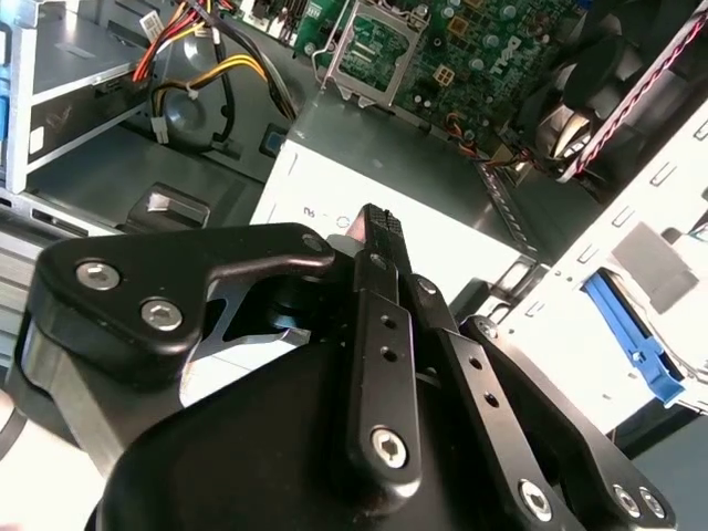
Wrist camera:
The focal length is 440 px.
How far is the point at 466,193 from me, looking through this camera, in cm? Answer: It's 26 cm away.
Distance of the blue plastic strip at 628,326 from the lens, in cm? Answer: The blue plastic strip at 628,326 sits about 31 cm away.
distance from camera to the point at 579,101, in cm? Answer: Its depth is about 21 cm.
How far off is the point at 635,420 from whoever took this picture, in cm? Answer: I'd estimate 175 cm.
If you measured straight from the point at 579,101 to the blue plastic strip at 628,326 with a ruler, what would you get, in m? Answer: Around 0.18 m, point to point.
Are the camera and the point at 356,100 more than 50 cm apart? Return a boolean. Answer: False
